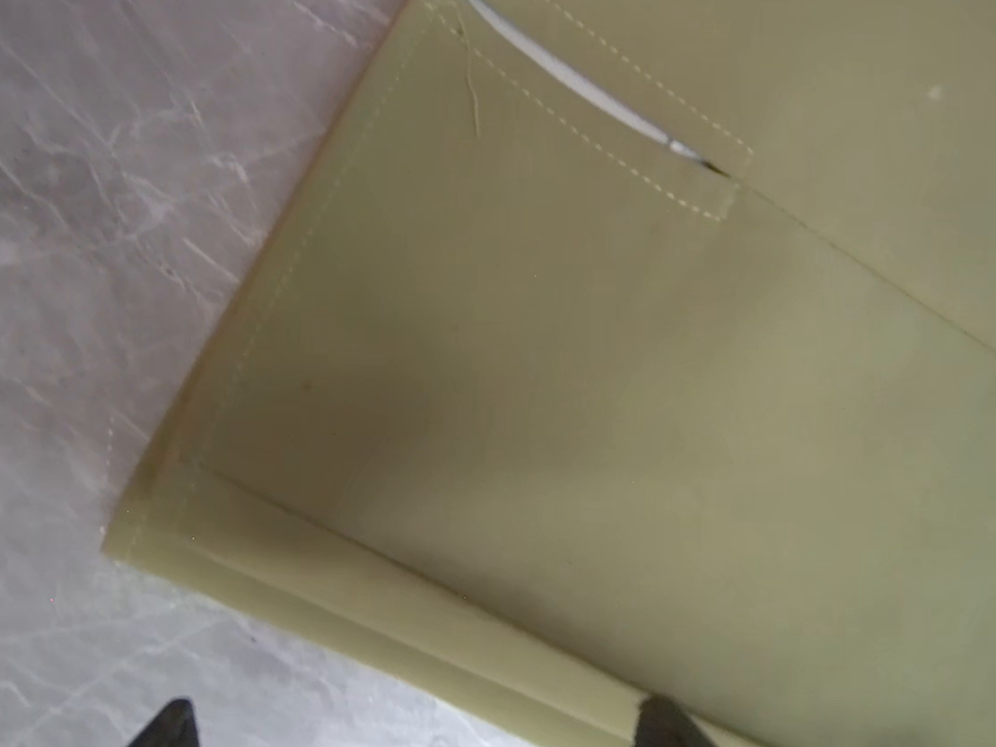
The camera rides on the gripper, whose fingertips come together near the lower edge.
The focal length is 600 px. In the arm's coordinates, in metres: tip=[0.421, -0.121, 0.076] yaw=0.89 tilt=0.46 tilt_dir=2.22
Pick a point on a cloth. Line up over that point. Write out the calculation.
Cloth: at (823, 435)
Spot straight below the gripper: (398, 598)
Offset right in the image: about 0.113 m
Offset up in the image: about 0.037 m
Image right, in the arm's axes = (cos(yaw), sin(yaw)) = (cos(0.89), sin(0.89)) = (0.629, 0.777)
Image up, in the arm's axes = (-sin(yaw), cos(yaw)) = (-0.777, 0.629)
Move = offset right * image right + offset up * image up = 0.113 * (0.629, 0.777) + 0.037 * (-0.777, 0.629) = (0.042, 0.111) m
Target = tip + move = (0.421, -0.121) + (0.042, 0.111) = (0.463, -0.010) m
Distance to move = sqrt(0.042^2 + 0.111^2) = 0.119 m
Lined up before the move (within 0.02 m)? 0.119 >= 0.02, so no
